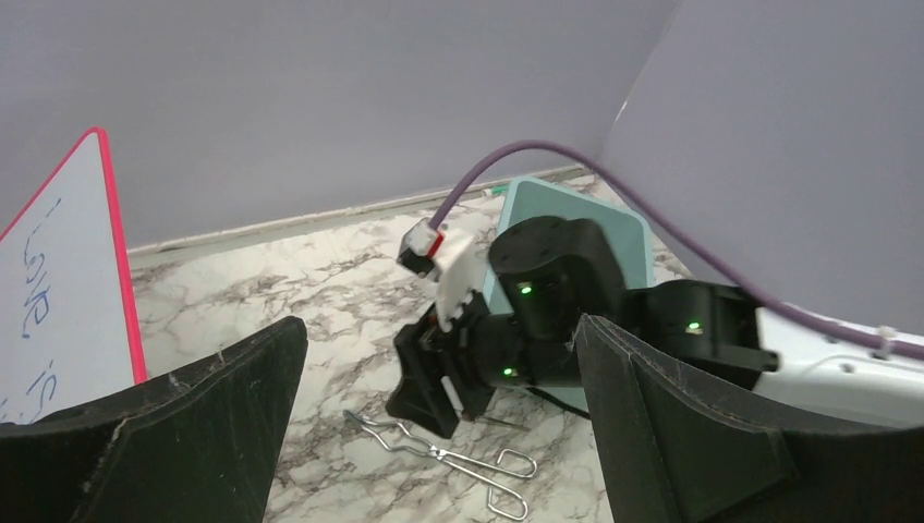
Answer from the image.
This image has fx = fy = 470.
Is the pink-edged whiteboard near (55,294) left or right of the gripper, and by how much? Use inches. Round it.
left 13
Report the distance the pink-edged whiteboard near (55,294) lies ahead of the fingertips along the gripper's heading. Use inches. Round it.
6
